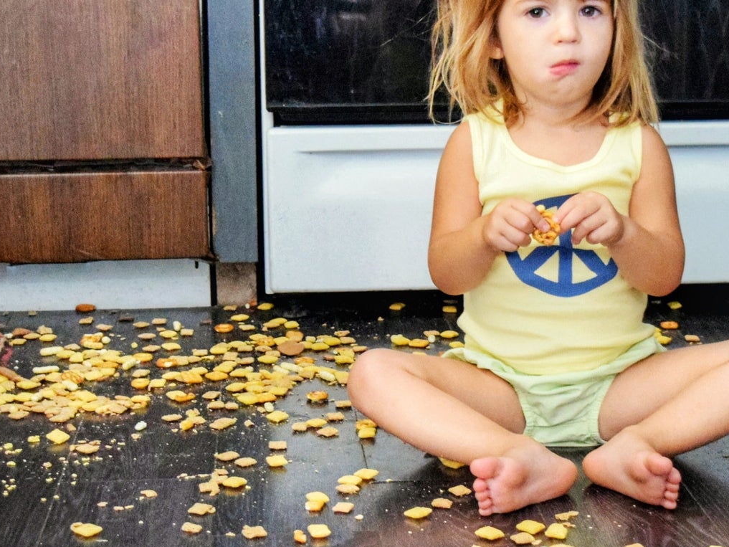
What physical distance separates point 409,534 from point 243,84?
3.27 feet

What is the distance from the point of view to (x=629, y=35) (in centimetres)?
144

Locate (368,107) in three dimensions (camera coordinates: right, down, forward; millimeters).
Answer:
(7, -249, 1997)

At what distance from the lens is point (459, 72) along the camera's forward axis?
1.50 meters

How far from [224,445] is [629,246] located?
511 mm

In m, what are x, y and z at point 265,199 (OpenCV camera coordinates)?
(-0.15, -0.11, 2.06)

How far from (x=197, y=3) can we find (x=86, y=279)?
48 cm

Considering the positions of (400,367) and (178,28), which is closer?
(400,367)

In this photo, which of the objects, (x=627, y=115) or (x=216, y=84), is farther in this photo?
(x=216, y=84)

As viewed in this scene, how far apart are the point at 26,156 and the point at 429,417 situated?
37.1 inches

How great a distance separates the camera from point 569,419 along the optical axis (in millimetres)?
1483

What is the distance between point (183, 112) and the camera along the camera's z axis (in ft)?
6.71

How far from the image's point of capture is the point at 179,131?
205 centimetres

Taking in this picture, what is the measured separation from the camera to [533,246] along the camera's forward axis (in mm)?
1471

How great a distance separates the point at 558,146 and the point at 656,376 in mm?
278

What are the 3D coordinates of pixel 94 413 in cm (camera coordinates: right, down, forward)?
(-32, 17, 164)

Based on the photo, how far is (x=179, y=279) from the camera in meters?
2.18

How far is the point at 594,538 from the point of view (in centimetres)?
123

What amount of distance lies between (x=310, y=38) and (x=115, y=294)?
1.76 ft

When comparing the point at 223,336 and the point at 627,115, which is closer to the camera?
the point at 627,115

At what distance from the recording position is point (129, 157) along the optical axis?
6.75ft
